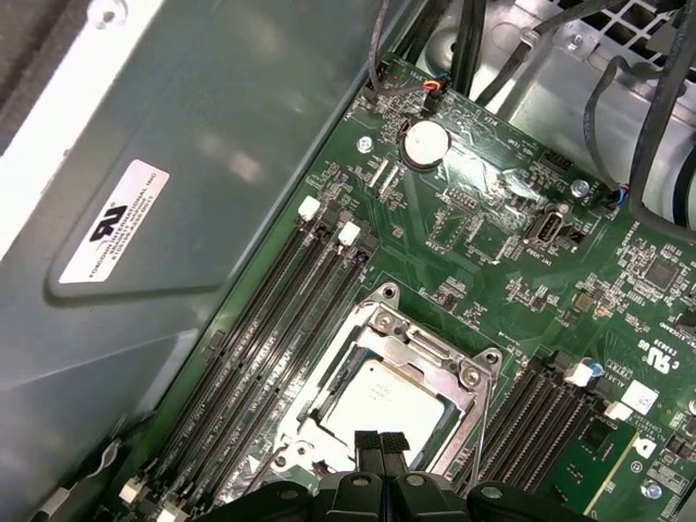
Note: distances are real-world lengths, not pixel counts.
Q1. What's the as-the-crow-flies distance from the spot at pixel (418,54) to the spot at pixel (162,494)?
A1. 240 millimeters

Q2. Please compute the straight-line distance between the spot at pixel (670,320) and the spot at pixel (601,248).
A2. 45 millimeters

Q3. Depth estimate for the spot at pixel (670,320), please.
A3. 194 millimeters

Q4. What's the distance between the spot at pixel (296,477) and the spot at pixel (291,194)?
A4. 133 millimeters

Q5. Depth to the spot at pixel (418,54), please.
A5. 215 millimeters

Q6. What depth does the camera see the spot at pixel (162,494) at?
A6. 190 millimeters

